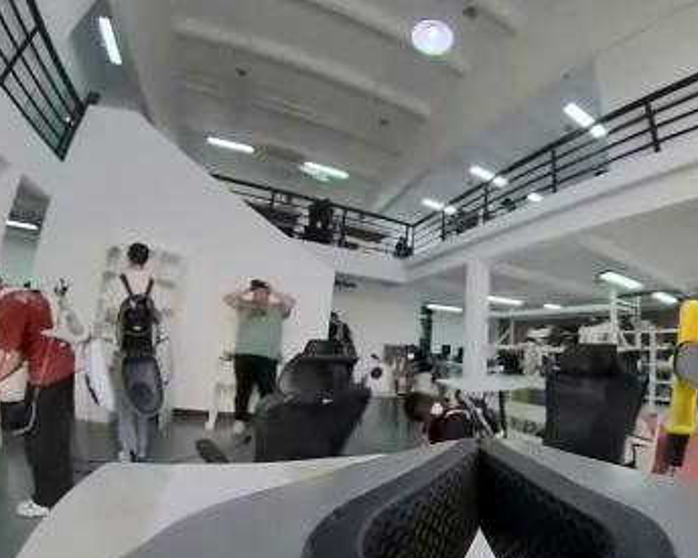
Query: Tell me which of the point at (552,161) and the point at (266,128) is more distant from the lens. Reply in plain English.
Result: The point at (266,128), I'd say.
Query: Give the 3D distance separating the point at (465,416) and the point at (431,27). Reply in plain English.
Result: 429 centimetres
Query: Looking at this photo, what's the depth of the point at (339,74)? Reply in plain English.
Result: Somewhere near 554 centimetres.
